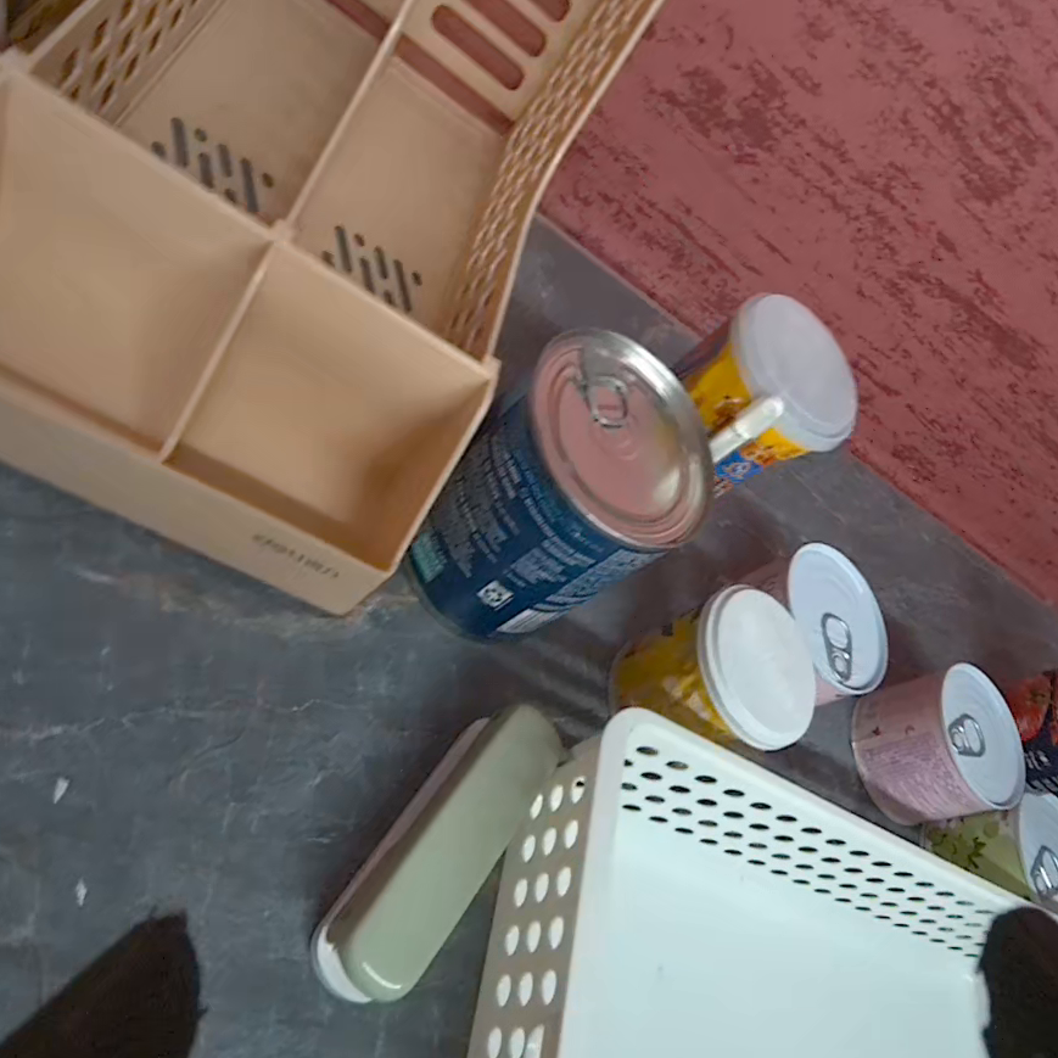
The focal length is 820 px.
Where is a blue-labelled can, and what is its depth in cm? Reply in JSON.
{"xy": [577, 491], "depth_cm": 28.0}
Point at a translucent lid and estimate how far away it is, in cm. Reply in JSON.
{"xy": [788, 354], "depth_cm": 32.9}
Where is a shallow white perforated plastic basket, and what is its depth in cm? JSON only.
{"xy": [732, 1008], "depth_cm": 36.5}
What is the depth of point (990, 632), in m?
0.638
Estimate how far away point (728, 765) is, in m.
0.308
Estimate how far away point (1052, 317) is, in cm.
54.3
